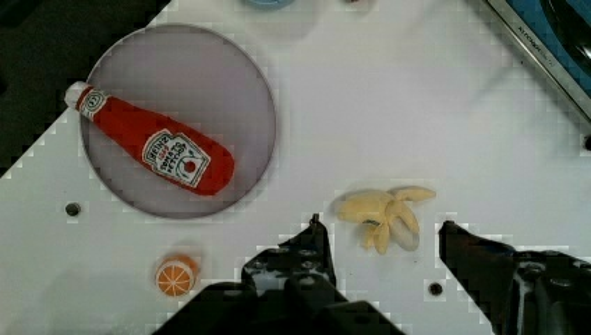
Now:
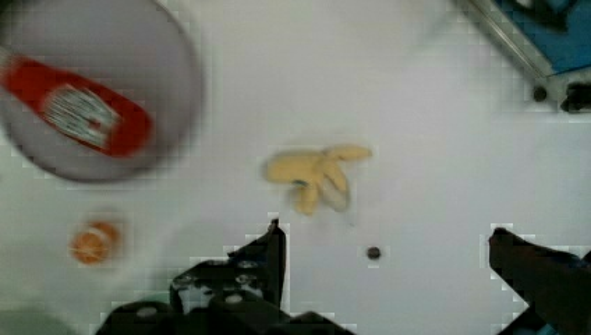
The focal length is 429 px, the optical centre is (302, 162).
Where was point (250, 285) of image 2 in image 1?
on the gripper
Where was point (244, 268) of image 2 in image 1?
on the gripper
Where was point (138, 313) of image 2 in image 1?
on the gripper
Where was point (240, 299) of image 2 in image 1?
on the gripper
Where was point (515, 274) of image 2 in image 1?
on the gripper
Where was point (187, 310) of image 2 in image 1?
on the gripper
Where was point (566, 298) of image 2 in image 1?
on the gripper
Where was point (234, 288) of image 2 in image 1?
on the gripper
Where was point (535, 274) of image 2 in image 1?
on the gripper
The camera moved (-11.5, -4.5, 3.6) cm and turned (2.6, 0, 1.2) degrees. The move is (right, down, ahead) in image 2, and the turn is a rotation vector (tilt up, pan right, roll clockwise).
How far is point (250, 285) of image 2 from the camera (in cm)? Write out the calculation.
Same point in image 1: it moves with the camera, so can't triangulate
Estimated depth: about 11.1 cm
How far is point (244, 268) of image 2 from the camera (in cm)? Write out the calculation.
Same point in image 1: it moves with the camera, so can't triangulate
Estimated depth: about 12.0 cm
